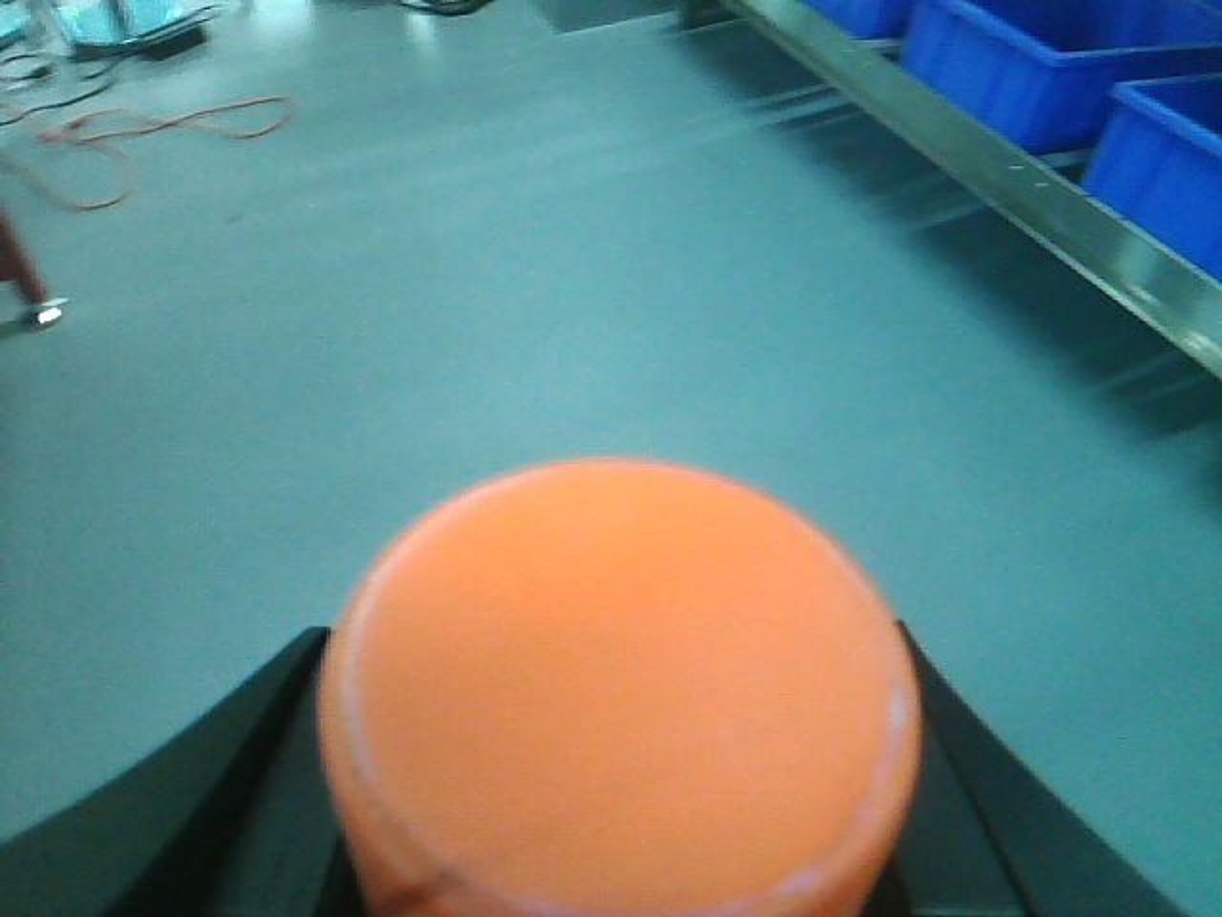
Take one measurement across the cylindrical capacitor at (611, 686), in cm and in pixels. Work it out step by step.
Actual size ~ 5.3 cm
Opposite edges: (319, 686), (917, 686)
Size in pixels = 917 - 319 = 598 px
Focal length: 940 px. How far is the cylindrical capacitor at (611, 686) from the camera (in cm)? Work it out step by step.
Depth = focal length * actual size / size in pixels = 940 * 5.3 / 598 = 8.3 cm
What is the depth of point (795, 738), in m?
0.08
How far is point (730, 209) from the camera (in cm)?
211.3
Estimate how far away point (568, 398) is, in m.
1.72
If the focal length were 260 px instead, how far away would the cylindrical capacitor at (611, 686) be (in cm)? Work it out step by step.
Depth = focal length * actual size / size in pixels = 260 * 5.3 / 598 = 2.3 cm
